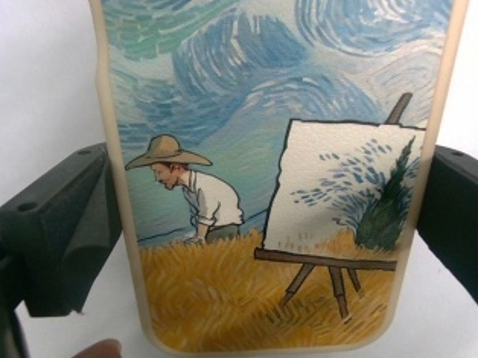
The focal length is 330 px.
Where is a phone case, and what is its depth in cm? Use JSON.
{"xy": [271, 93], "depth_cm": 6.9}
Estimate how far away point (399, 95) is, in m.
0.070
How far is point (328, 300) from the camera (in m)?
0.090
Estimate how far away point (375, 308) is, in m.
0.093
